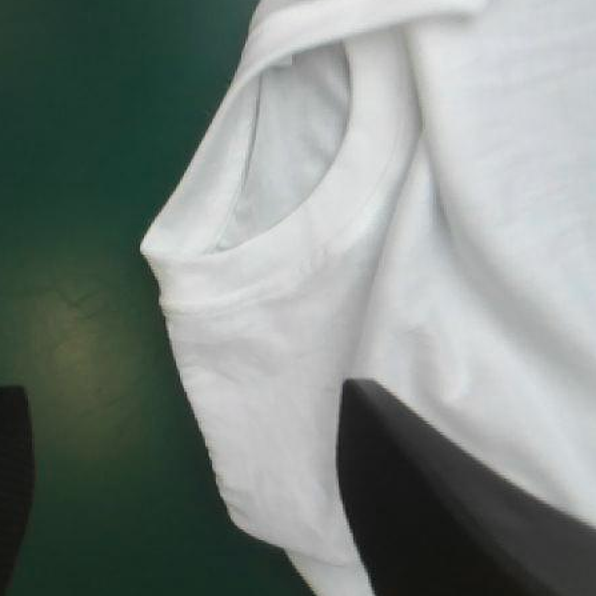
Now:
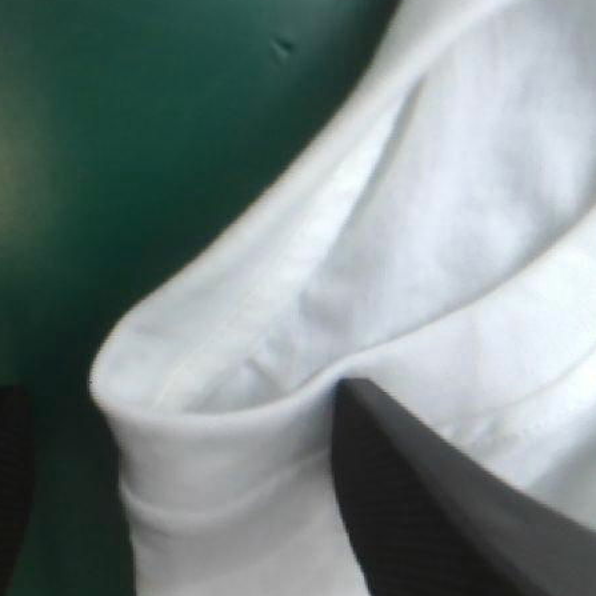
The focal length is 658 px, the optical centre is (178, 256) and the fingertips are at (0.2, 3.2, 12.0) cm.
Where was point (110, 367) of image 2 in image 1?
[148, 241]
